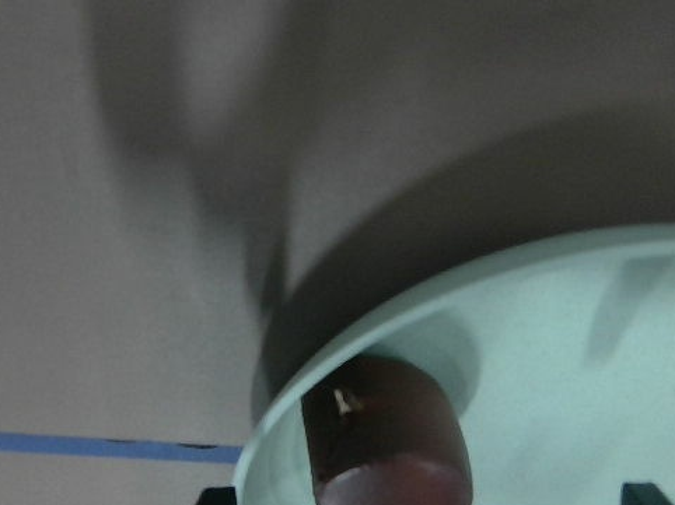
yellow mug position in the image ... not in view
camera-to-plate at column 623, row 395 distance (centimetres) ... 18.7
the point at column 214, row 330 depth value (centimetres) ... 16.9
